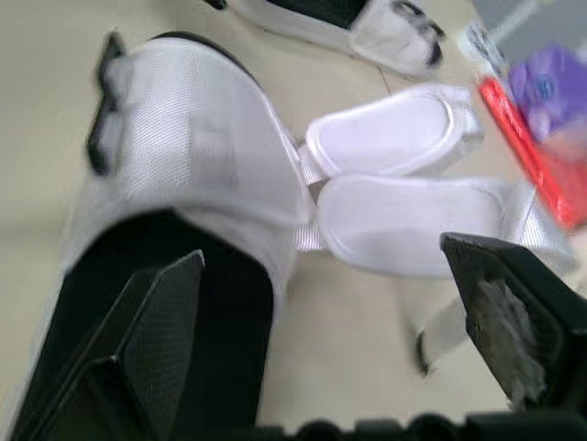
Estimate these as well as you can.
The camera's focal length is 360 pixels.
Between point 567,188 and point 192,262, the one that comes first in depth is point 192,262.
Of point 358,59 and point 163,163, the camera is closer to point 163,163.
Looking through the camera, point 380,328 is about 21 centimeters away.
